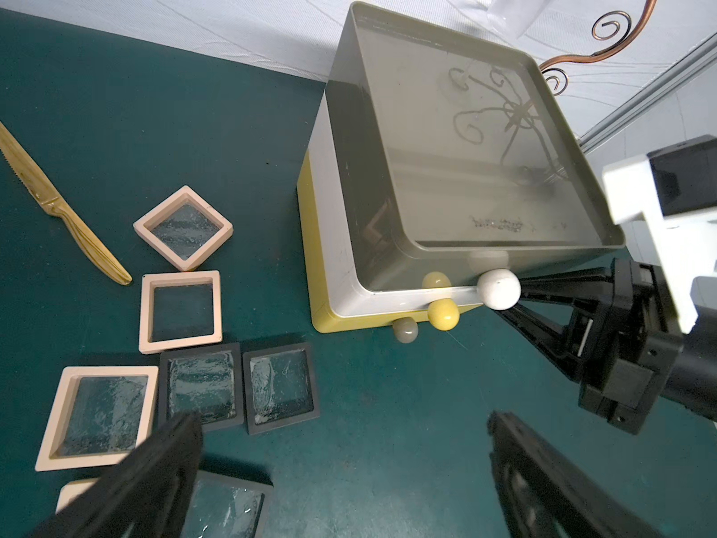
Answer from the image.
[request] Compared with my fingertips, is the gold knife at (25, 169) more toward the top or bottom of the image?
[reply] top
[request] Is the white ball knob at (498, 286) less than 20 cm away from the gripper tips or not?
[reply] yes
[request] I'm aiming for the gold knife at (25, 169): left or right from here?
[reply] left
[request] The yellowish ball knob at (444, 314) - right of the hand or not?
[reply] yes
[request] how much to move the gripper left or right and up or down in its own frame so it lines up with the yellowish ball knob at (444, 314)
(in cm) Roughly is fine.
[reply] right: 8 cm, down: 7 cm
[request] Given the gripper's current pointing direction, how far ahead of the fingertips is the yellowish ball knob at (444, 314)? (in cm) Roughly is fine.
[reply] 15 cm
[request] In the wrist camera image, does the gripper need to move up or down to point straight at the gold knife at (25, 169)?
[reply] up
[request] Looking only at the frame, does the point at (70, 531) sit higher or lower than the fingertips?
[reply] lower
